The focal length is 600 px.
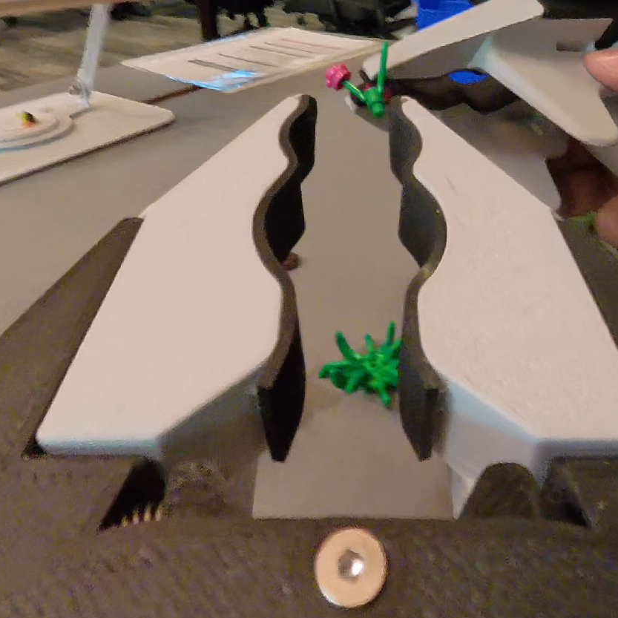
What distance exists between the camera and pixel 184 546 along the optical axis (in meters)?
0.06

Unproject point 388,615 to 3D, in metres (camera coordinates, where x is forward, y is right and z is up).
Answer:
(0.055, 0.007, -0.023)

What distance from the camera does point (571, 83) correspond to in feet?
0.56

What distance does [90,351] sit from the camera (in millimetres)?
79

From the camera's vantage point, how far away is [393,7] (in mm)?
2266

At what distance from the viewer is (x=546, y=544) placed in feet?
0.19

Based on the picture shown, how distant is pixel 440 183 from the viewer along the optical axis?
9.9cm

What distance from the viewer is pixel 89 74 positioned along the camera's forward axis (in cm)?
53.4

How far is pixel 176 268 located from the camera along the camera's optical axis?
88 mm

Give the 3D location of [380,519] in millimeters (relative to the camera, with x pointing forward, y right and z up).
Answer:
(60, 7, -18)

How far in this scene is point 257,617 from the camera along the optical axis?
0.182ft
